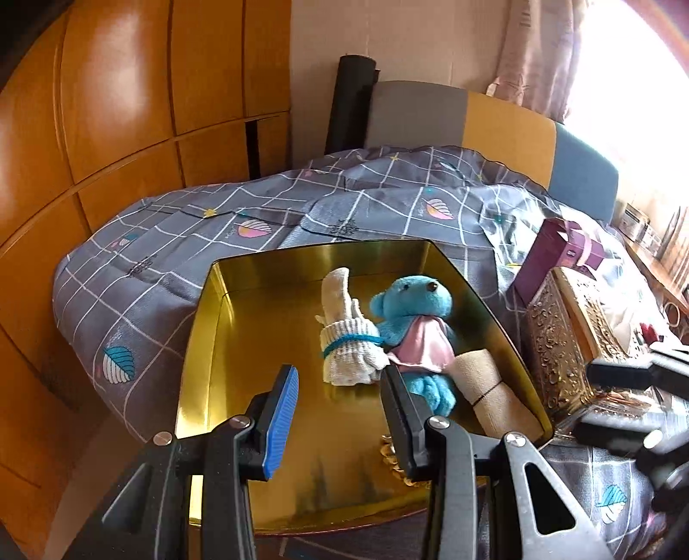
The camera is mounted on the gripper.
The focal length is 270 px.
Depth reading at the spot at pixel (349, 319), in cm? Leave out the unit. 22.9
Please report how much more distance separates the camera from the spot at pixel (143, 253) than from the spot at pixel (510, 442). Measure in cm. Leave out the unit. 34.2
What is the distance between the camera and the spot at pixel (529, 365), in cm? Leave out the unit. 22.4
